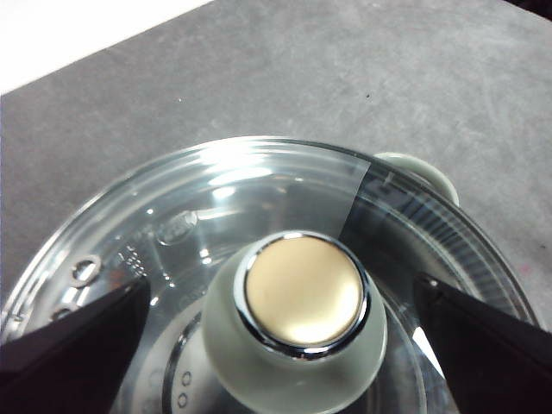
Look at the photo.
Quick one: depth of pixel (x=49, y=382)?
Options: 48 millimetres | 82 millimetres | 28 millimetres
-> 82 millimetres
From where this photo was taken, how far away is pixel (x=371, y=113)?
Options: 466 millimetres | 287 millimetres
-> 466 millimetres
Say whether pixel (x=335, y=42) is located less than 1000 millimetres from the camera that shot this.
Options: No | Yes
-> Yes
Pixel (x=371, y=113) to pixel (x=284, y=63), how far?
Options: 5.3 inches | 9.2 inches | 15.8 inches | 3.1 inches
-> 5.3 inches
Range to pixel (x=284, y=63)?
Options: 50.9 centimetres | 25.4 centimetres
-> 50.9 centimetres
